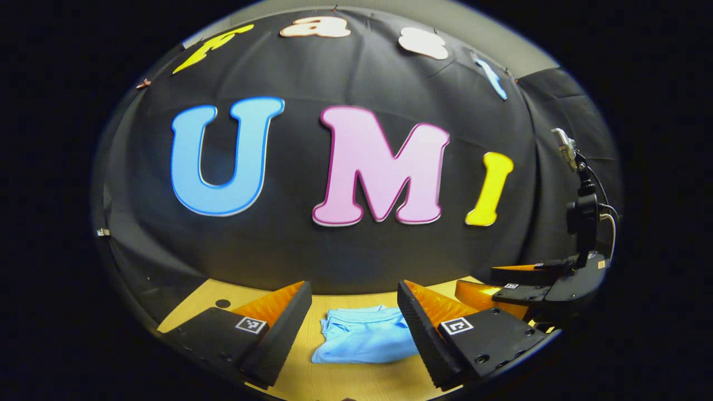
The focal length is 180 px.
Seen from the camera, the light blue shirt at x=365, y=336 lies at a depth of 33.8 centimeters.
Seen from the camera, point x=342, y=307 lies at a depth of 46.7 centimeters.
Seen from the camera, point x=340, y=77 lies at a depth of 33.6 centimeters.
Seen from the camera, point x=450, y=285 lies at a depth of 58.1 centimeters.
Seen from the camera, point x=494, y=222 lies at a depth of 54.9 centimeters.
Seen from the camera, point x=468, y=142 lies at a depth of 44.8 centimeters.
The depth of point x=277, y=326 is 6.3 centimeters.
